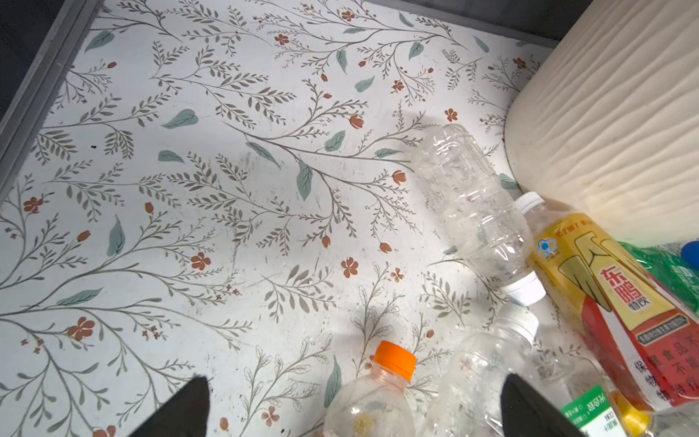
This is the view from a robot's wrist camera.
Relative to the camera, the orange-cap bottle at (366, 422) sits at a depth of 203 mm.
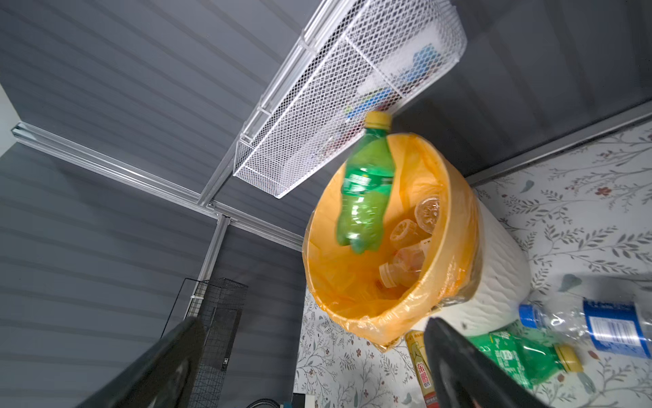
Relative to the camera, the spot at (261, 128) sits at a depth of 469 mm.
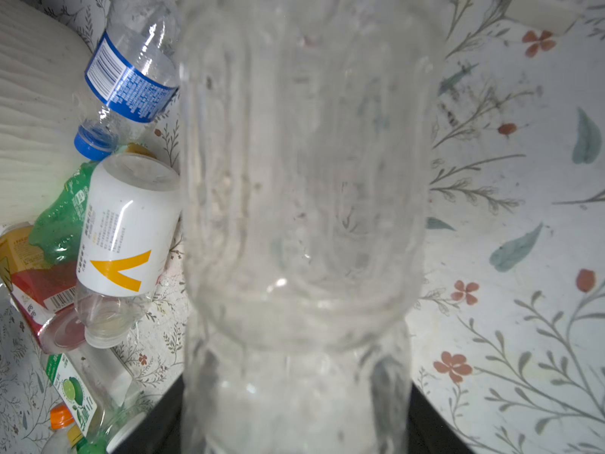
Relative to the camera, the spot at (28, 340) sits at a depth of 408 mm.
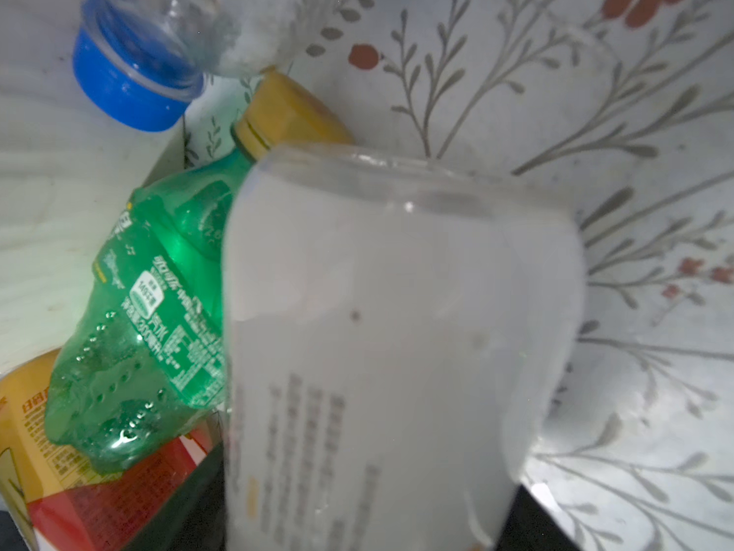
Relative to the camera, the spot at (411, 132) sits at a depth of 95 mm.
